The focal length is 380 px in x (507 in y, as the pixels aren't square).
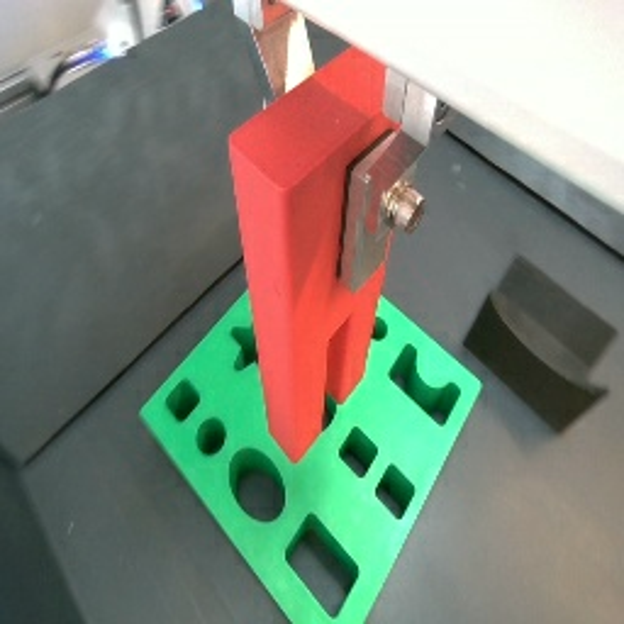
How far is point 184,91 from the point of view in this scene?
0.634 metres

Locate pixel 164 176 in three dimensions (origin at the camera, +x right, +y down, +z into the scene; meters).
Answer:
(-0.201, -0.149, 0.545)

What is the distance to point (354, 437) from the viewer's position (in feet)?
1.168

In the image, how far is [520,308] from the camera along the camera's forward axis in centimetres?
43.9

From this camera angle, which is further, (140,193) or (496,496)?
(140,193)

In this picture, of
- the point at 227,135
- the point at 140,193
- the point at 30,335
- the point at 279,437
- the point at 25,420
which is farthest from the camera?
the point at 227,135

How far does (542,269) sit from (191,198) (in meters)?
0.466

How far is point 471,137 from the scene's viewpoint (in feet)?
1.906

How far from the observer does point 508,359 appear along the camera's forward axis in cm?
39.2

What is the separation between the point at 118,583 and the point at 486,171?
59.0 cm

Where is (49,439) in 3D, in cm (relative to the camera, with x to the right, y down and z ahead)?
(-25.6, 9.5, 38.1)

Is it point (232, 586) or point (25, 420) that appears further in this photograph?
point (25, 420)

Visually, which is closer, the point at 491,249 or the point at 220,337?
the point at 220,337

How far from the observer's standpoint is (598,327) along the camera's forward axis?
1.326 ft

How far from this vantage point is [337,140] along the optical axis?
0.114 m

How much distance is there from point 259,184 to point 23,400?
0.418m

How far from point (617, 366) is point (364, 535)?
0.336 meters

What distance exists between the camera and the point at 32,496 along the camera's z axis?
0.362 m

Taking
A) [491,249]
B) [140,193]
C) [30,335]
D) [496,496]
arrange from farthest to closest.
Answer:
[140,193] > [491,249] > [30,335] > [496,496]

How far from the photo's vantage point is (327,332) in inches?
6.74

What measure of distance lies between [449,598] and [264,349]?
274 millimetres

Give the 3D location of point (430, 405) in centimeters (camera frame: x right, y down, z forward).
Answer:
(12.6, 6.9, 38.3)

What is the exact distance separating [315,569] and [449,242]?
340mm
